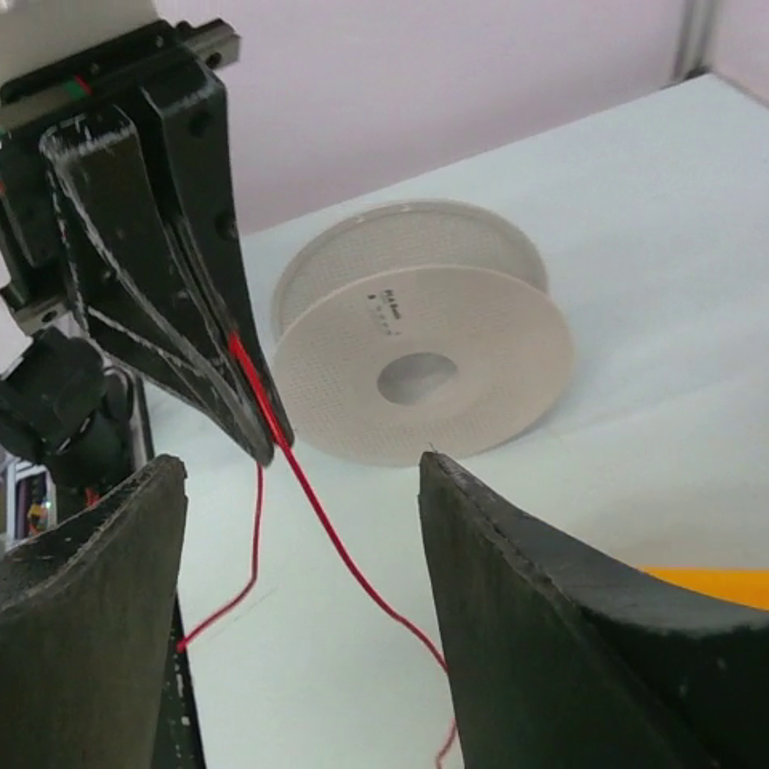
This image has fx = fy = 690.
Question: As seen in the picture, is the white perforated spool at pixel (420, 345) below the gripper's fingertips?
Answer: no

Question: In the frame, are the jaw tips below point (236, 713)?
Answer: no

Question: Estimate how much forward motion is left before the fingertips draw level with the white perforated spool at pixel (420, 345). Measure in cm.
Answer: approximately 20.8 cm

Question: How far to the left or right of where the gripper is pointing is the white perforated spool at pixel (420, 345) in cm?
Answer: right 7.2 cm

